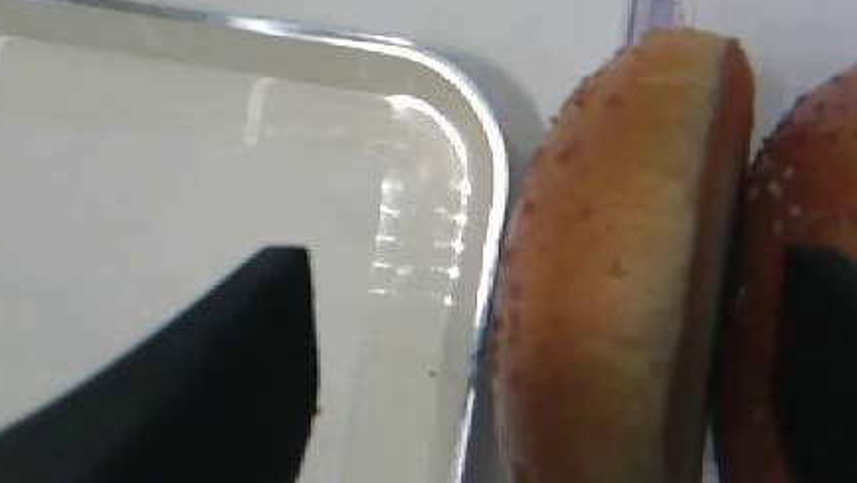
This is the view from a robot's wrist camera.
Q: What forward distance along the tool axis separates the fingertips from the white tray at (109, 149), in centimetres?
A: 10.8
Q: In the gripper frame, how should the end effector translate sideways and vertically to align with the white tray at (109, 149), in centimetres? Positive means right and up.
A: (-10.3, -2.6)
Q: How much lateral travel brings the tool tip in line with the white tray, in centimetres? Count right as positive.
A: -10.3
